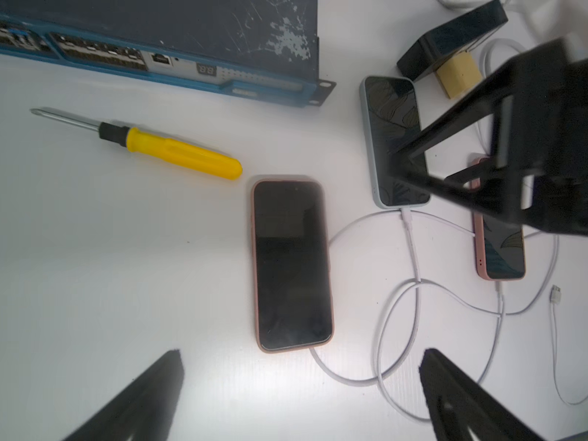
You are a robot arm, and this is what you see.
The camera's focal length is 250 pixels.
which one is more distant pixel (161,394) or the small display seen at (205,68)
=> The small display seen at (205,68) is further.
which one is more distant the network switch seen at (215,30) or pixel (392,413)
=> Pixel (392,413) is further.
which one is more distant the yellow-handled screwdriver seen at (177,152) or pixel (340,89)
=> Pixel (340,89) is further.
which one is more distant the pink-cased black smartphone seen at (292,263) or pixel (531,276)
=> Pixel (531,276) is further.
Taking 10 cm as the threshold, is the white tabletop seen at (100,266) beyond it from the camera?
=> yes
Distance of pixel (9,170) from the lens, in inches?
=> 7.6 in.
